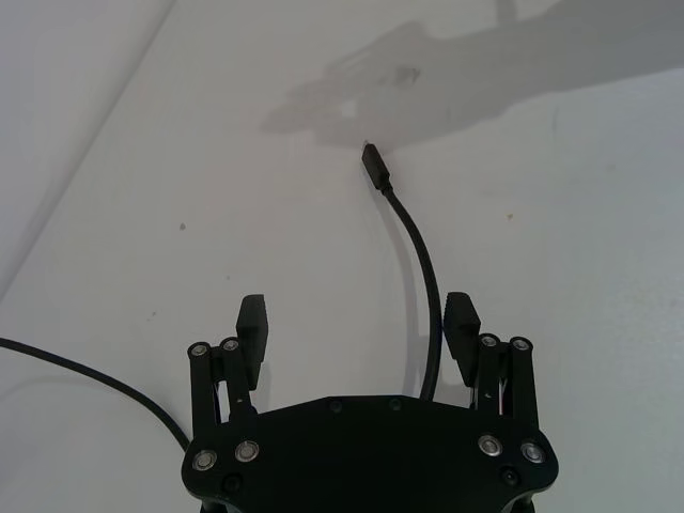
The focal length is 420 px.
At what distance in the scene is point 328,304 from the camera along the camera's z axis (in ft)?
0.706

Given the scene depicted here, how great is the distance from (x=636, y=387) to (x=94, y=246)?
322mm

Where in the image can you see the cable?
[426, 268]

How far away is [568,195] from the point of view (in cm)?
20.8

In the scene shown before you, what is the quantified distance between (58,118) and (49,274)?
0.545ft

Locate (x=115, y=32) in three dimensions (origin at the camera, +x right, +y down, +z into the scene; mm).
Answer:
(-221, -222, 409)

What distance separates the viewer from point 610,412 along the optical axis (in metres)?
0.162

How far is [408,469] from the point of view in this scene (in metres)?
0.094

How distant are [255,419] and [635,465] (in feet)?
0.464

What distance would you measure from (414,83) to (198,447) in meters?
0.247

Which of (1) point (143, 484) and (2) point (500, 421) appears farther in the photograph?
(1) point (143, 484)

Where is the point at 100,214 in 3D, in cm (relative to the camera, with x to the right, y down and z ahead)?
(-17.8, -3.3, 30.9)

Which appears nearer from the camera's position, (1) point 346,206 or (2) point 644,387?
(2) point 644,387

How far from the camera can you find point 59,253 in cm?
30.6

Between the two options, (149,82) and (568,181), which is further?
(149,82)

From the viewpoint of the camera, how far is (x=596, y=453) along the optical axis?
0.157 m

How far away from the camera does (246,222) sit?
0.840ft

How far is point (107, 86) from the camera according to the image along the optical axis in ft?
1.338
